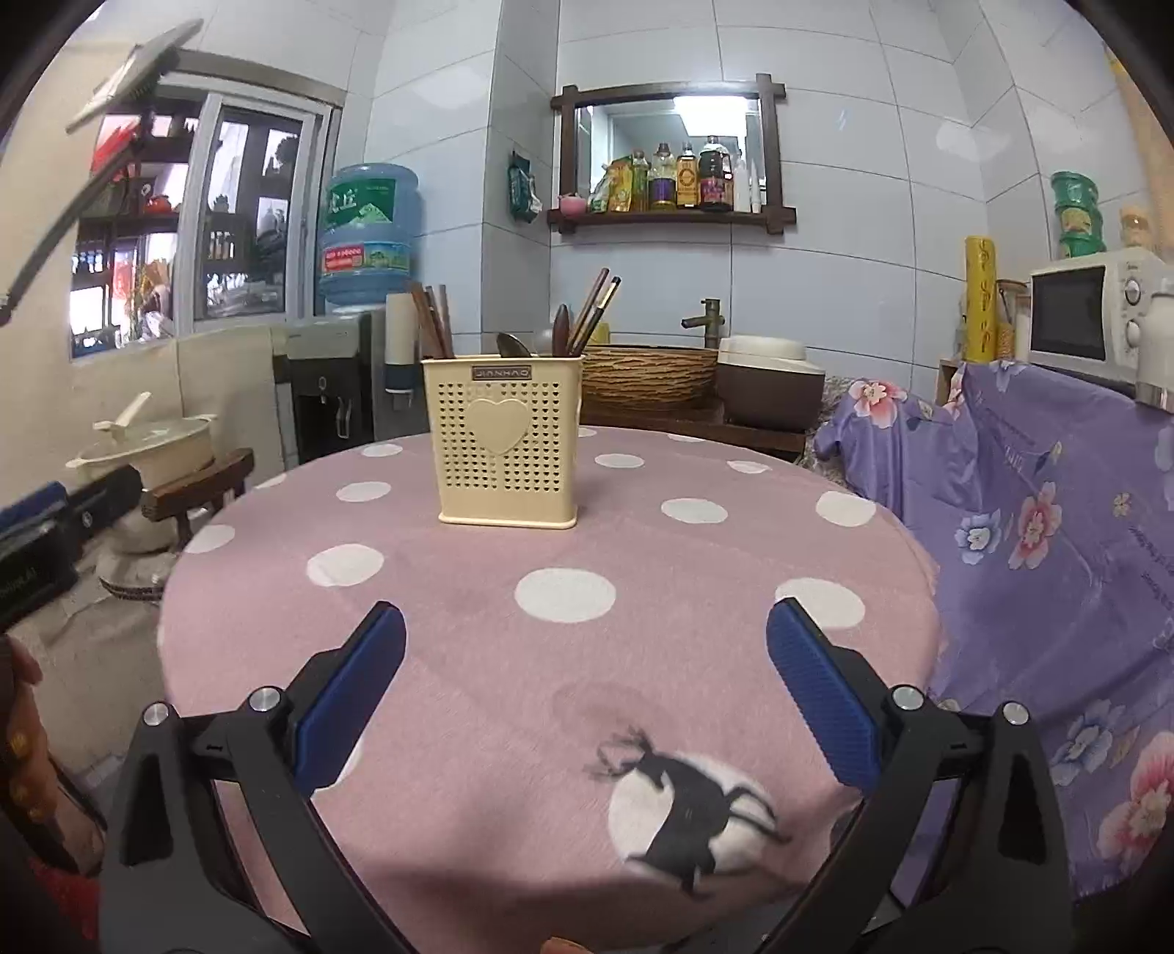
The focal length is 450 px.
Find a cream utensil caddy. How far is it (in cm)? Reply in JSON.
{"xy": [506, 440], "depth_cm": 39.2}
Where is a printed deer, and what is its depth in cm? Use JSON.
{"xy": [690, 800], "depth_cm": 14.9}
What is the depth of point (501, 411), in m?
0.382
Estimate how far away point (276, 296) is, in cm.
100.7
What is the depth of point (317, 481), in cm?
52.6
